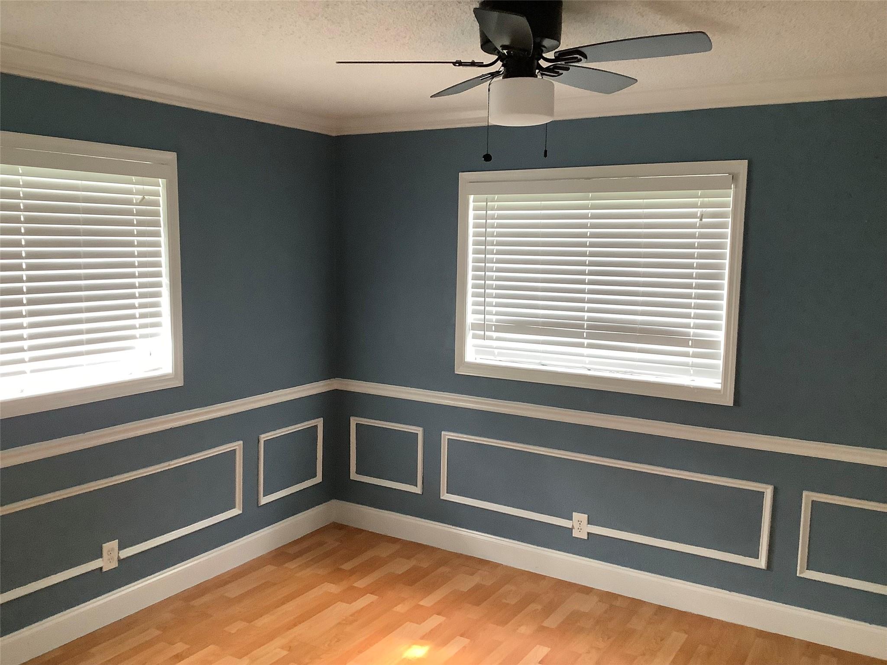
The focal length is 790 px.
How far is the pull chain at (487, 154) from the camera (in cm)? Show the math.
Endpoints: (489, 83), (489, 161)
Physical size ≈ 22.5 cm
Size in pixels = 161 − 83 = 78 px
Depth = focal length × physical size / size in pixels = 790 × 22.5 / 78 = 227.9 cm
